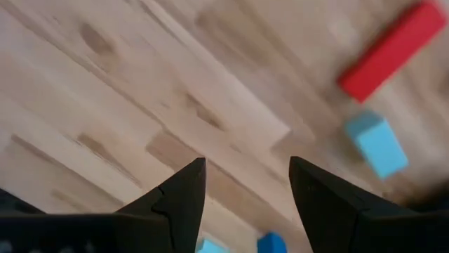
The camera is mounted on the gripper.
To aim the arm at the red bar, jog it 13.0 centimetres to the right and 5.1 centimetres up.
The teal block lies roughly 16.7 centimetres from the fingertips.
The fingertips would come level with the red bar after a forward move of 10.9 centimetres.
